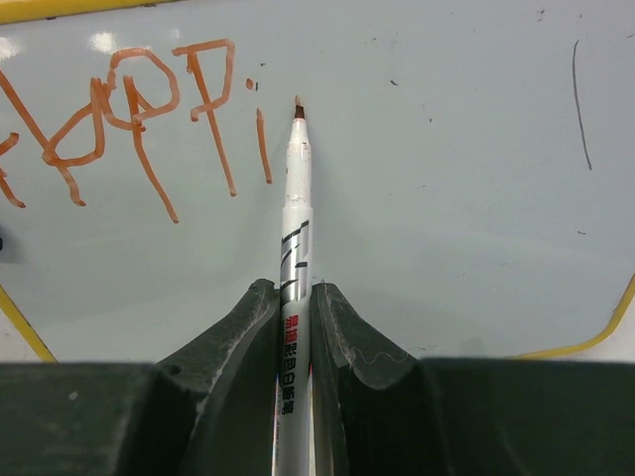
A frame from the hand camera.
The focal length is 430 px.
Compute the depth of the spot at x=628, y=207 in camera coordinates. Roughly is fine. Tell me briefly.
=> Around 194 mm.
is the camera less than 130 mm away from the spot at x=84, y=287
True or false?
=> false
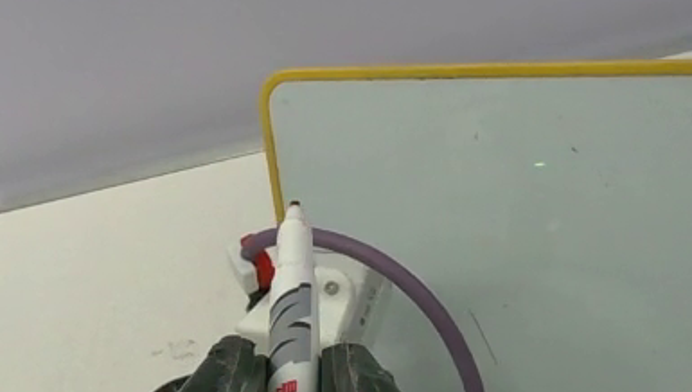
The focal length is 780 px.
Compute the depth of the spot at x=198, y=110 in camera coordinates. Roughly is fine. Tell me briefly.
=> Around 744 mm.
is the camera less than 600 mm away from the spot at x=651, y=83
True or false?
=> true
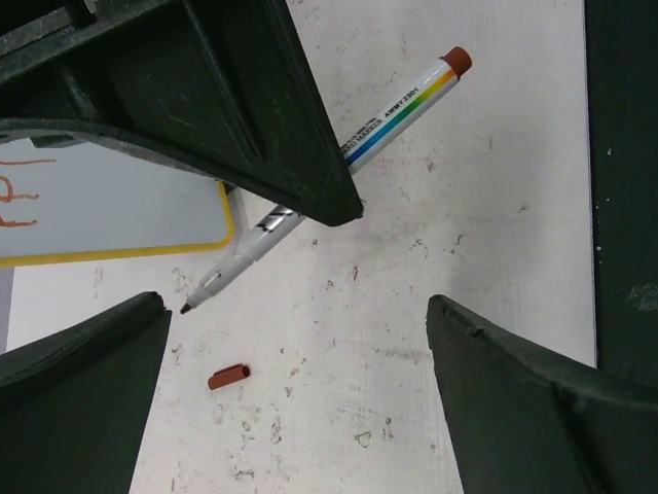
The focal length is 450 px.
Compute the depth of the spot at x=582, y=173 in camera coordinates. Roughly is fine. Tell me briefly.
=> Around 275 mm.
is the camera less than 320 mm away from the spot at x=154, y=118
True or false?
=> true
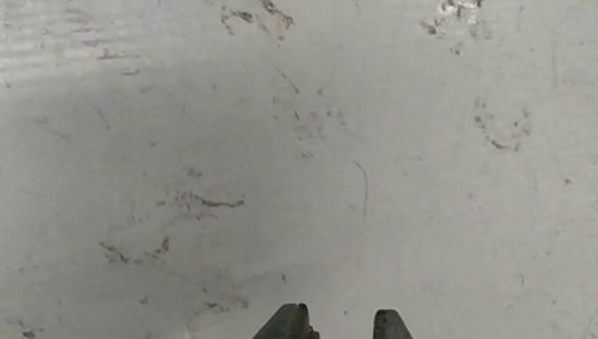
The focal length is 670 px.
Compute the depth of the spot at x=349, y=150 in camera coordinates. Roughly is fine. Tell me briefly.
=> Around 215 mm.
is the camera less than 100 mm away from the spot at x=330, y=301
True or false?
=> false
